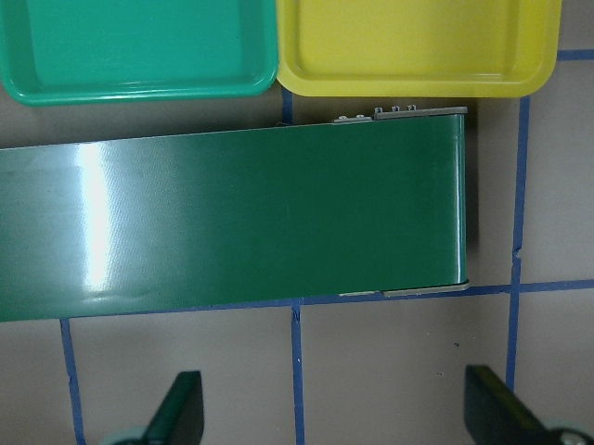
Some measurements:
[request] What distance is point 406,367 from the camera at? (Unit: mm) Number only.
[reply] 480
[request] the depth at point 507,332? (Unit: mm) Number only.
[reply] 478
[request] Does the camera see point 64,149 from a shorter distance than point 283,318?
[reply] Yes
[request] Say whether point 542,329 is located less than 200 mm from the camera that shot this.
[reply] No
